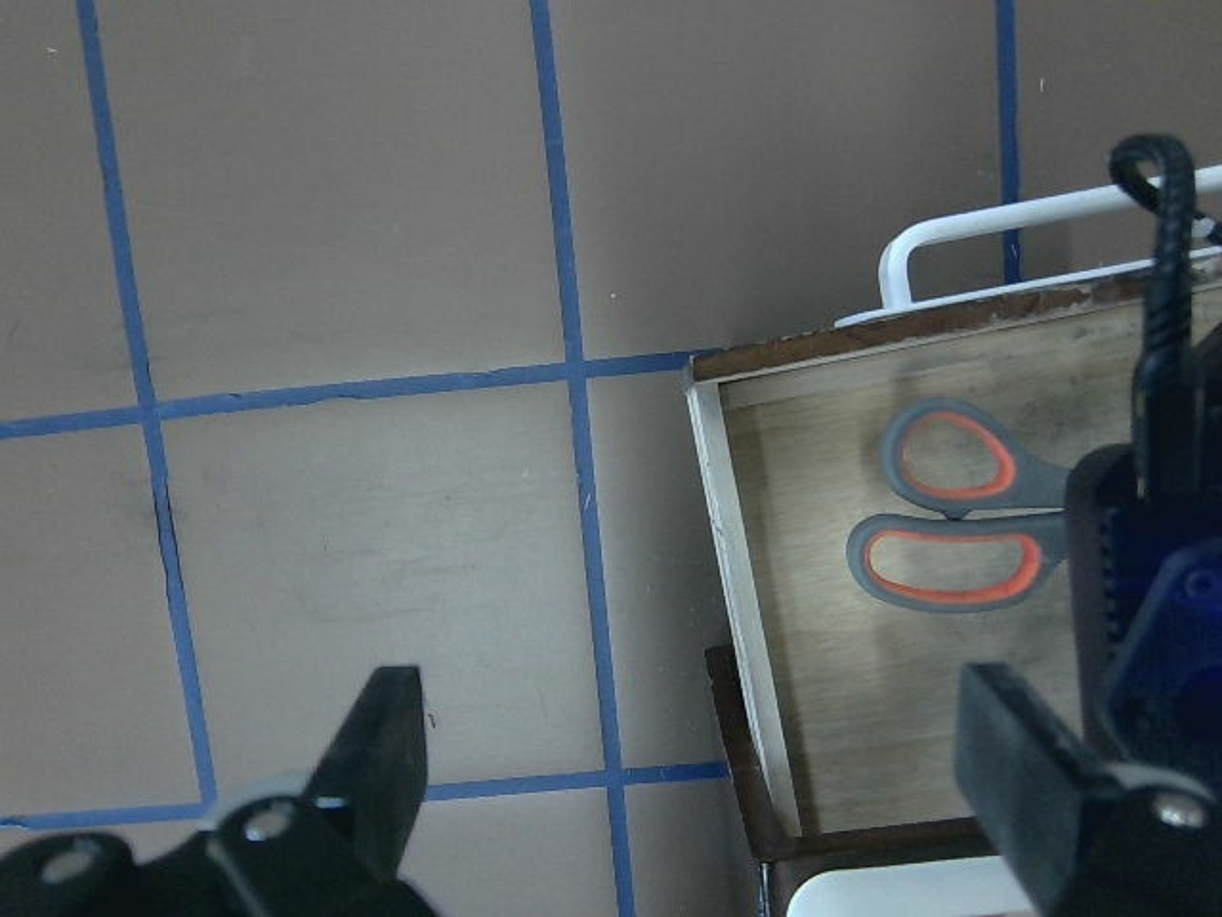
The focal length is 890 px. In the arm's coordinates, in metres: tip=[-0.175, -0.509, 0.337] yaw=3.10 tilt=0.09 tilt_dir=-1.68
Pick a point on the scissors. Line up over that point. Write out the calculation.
Scissors: pixel (1024, 482)
Spot straight below the gripper: (658, 454)
Error right in the image ~ 0.150 m
Error up in the image ~ 0.000 m
Image right, in the arm's axes = (cos(yaw), sin(yaw)) = (cos(3.10), sin(3.10)) = (-0.999, 0.042)
Image up, in the arm's axes = (-sin(yaw), cos(yaw)) = (-0.042, -0.999)
Move = error right * image right + error up * image up = 0.150 * (-0.999, 0.042) + 0.000 * (-0.042, -0.999) = (-0.150, 0.006) m
New position = tip + move = (-0.175, -0.509) + (-0.150, 0.006) = (-0.325, -0.503) m
Distance to move = sqrt((-0.150)**2 + 0.006**2) = 0.150 m
Lined up before the move (within 0.02 m)? 0.150 >= 0.02, so no
